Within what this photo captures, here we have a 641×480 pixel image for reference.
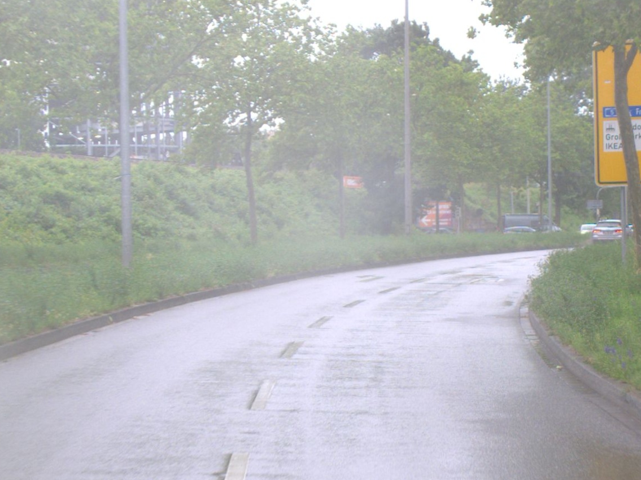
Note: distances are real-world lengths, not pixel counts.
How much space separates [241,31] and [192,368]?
4852cm

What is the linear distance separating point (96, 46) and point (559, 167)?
15679 millimetres

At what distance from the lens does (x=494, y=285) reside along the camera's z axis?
4218cm

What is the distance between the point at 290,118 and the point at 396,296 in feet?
118

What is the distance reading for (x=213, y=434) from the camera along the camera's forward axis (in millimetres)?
13928

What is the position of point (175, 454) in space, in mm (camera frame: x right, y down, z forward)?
(-934, 1378, 12477)

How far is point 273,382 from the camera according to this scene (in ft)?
59.9

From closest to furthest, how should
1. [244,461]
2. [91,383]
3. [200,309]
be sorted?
[244,461] < [91,383] < [200,309]

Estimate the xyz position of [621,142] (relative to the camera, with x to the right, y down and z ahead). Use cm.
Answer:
(649, -209, 4189)

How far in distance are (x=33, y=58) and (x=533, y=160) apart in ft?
60.4

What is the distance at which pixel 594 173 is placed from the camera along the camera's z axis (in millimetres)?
41888

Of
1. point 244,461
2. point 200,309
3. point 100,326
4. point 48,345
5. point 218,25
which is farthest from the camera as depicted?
point 218,25

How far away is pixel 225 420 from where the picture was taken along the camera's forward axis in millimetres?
14787

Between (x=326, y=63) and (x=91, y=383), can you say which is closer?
(x=91, y=383)

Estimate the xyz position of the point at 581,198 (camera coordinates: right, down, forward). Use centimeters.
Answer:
(565, -88, 4199)

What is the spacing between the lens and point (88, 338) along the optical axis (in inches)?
934

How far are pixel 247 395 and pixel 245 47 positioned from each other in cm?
5095

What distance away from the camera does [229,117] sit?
3036 inches

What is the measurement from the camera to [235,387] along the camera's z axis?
17373 mm

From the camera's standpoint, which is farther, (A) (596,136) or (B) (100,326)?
(A) (596,136)

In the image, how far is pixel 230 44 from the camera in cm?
6722

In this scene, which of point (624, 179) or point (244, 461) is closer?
point (244, 461)

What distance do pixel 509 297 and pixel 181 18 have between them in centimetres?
2740
